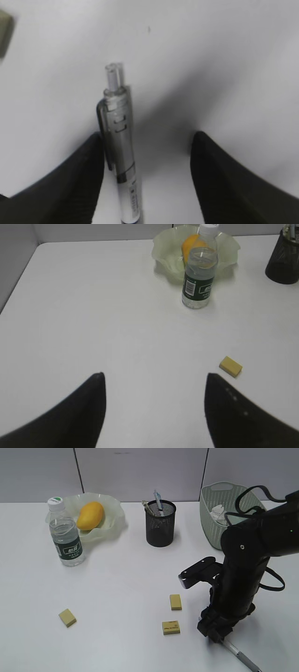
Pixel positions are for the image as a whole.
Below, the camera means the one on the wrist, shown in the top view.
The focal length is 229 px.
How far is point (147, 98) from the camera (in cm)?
11.0
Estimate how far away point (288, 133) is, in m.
0.118
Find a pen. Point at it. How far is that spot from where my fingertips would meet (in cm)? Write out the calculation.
Where the fingertips would meet: at (148, 151), depth ~ 12.1 cm
Pen: at (119, 154), depth ~ 11.3 cm
Ahead = object depth - fingertip depth = 11.3 - 12.1 = -0.8 cm
Right of the fingertips ~ -1.4 cm
Down from the fingertips ~ 0.0 cm
Distance = sqrt(ahead**2 + right**2 + down**2) = sqrt((-0.8)**2 + (-1.4)**2 + 0.0**2) = 1.6 cm
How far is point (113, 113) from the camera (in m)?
0.104
